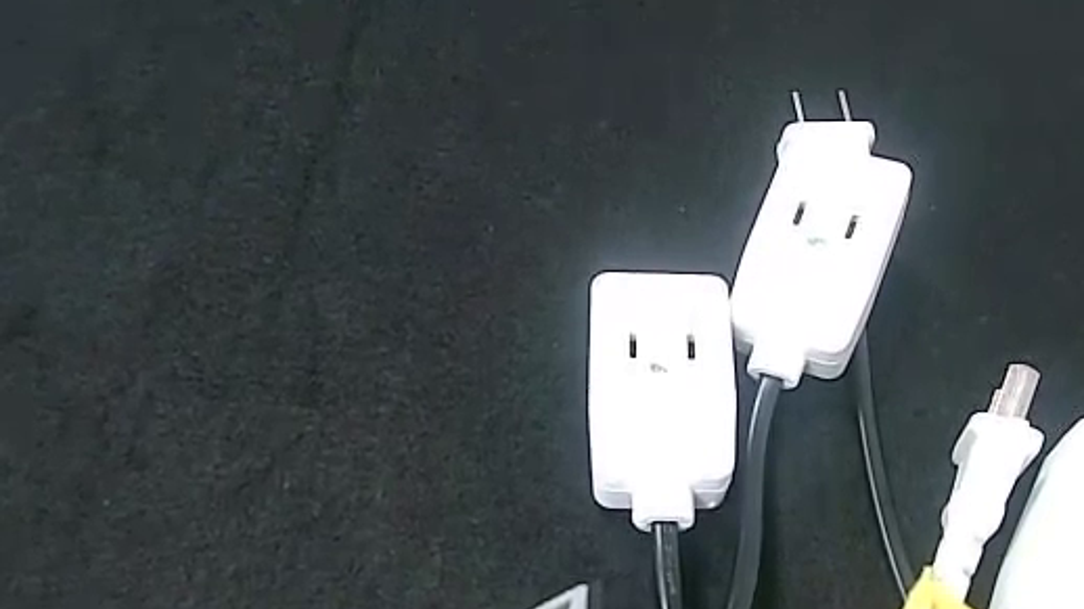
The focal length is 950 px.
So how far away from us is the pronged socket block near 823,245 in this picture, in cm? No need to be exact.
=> About 21 cm from the camera.
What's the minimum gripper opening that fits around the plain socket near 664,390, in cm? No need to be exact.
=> About 3 cm across.
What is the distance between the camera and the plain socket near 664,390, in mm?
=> 190 mm from the camera.
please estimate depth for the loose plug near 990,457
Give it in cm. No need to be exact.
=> Around 19 cm.
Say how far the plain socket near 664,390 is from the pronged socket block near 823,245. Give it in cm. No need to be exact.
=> Estimated: 5 cm.
